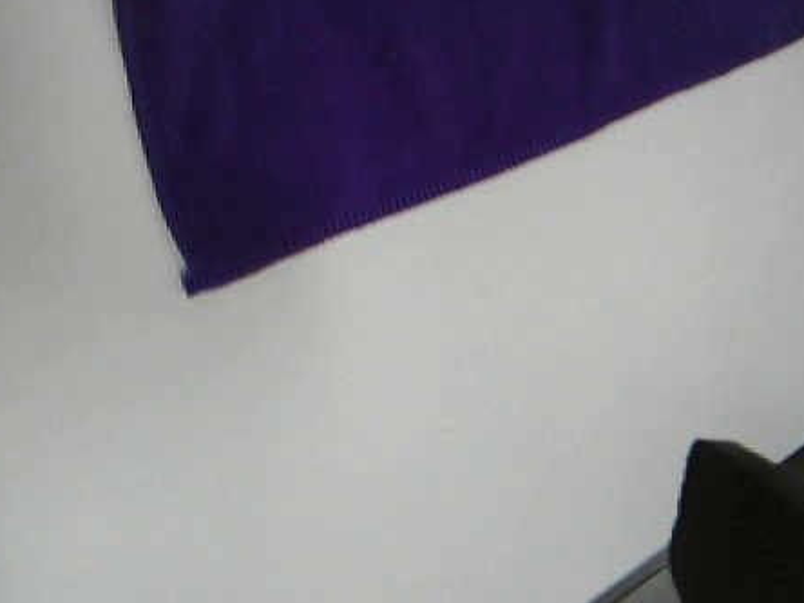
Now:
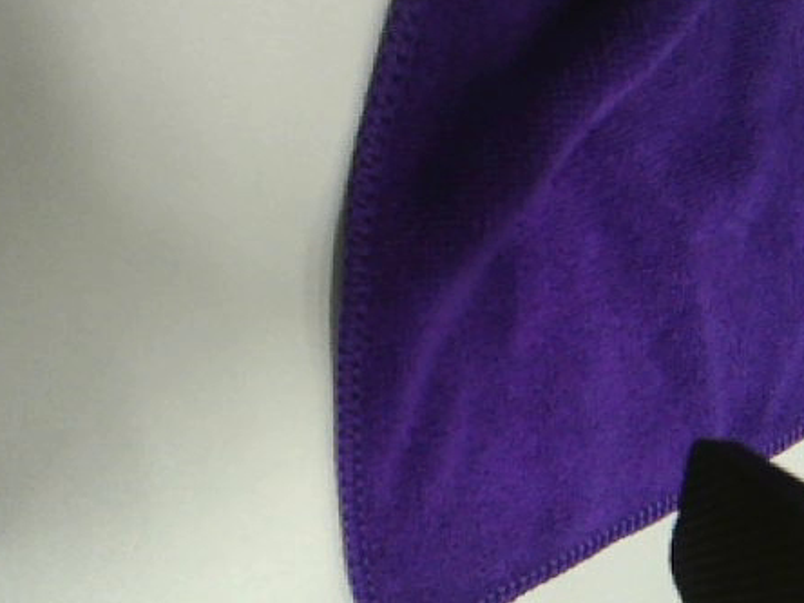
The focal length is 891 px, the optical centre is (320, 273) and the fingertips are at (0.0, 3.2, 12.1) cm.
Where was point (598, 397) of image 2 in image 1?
[339, 99]
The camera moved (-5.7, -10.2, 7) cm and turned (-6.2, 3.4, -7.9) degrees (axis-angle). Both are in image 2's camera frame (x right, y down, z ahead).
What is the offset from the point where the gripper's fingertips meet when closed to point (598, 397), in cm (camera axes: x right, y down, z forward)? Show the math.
Same point in image 1: (339, 99)
Lens distortion: small
Corrected for the turn = (339, 99) rotated by (6.2, -3.4, 7.9) degrees = (317, -3)
Parallax in y = -3 - 397 = -400 px
Pixels from centre = -3 - 273 = -276 px
Depth = (focal length * move down - pixels from centre * move ahead) / parallax = (891 * (-10.2) - (-276) * 7) / (-400) = (-9088.2 - (-1932)) / (-400) = -7156.2 / (-400) = 17.9 cm
Right of the camera = (x - centre x) * depth / focal length = (598 - 320) * 17.9 / 891 = 5.6 cm
Down from the camera = (y - centre y) * depth / focal length = (397 - 273) * 17.9 / 891 = 2.5 cm
From the fingertips = (right, down, depth) - fingertips = (5.6, 2.5, 17.9) - (0.0, 3.2, 12.1) = (5.6, -0.7, 5.8) cm
Between the fingers? no
